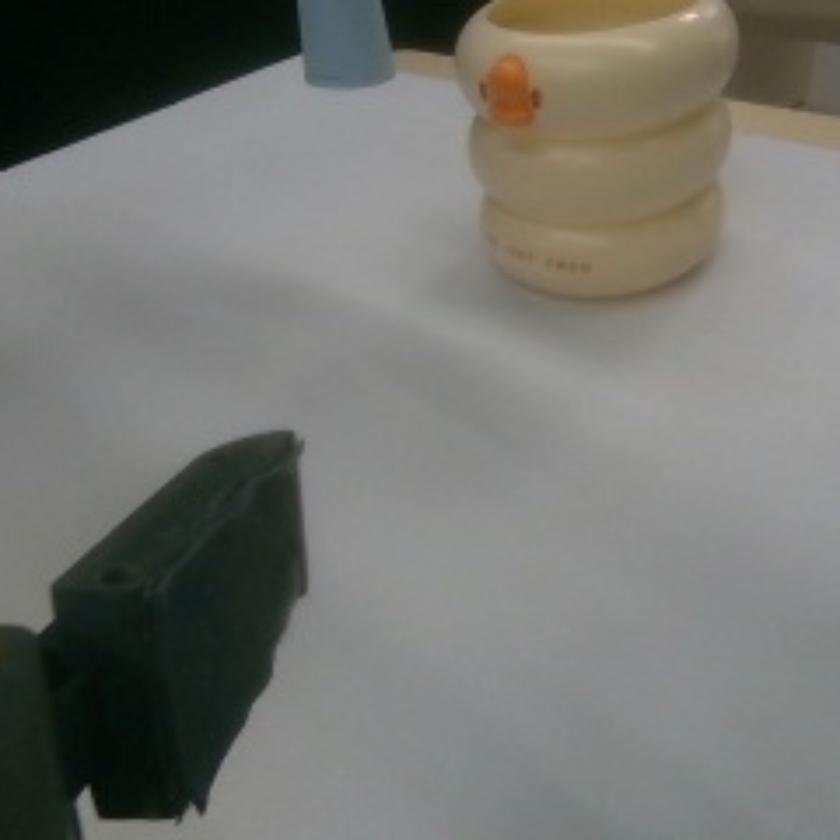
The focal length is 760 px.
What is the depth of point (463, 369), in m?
0.285
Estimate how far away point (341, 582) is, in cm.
21.7
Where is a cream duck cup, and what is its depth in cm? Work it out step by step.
Location: (596, 141)
Endpoints: (470, 150), (726, 150)
Apparent span = 726 − 470 = 256 px
True span ≈ 9.7 cm
Depth = focal length × true span ÷ apparent span = 760 × 9.7 ÷ 256 = 28.8 cm
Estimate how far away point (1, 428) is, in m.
0.286
